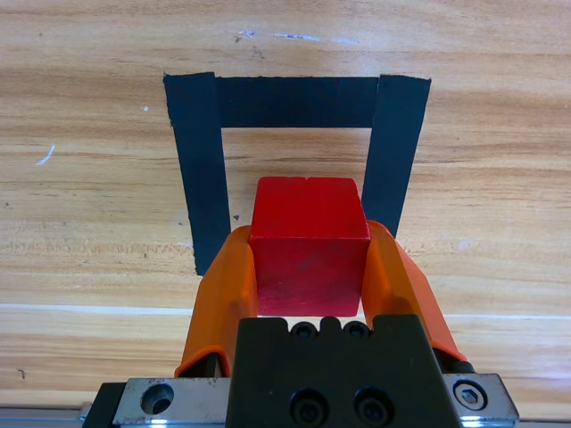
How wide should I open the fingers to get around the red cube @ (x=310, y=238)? Roughly 3.9 centimetres.
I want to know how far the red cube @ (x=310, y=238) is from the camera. Estimated at 11.4 centimetres.
